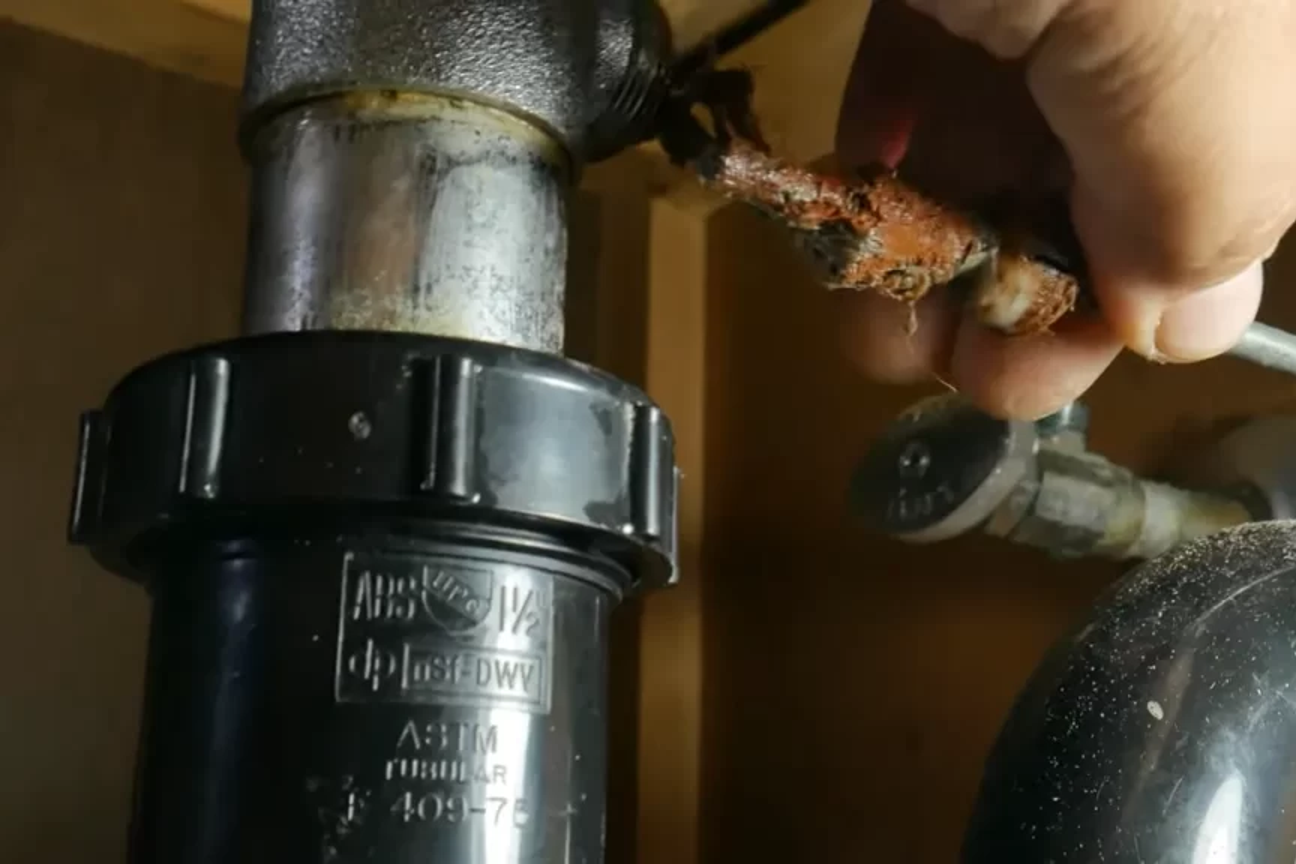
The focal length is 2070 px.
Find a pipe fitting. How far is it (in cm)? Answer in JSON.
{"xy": [1023, 488], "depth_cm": 30.9}
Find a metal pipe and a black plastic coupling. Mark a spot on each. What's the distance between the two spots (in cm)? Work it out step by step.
Metal pipe: pixel (407, 222), depth ≈ 22.2 cm
Black plastic coupling: pixel (378, 447), depth ≈ 20.9 cm
Offset in the image plane ≈ 2.4 cm
Depth offset = 22.2 - 20.9 = 1.3 cm
Total distance = √(offset in the image plane² + depth offset²) = √(2.4² + 1.3²) = 2.7 cm
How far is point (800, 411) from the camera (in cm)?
42.6
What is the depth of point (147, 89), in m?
0.37
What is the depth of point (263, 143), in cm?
23.4
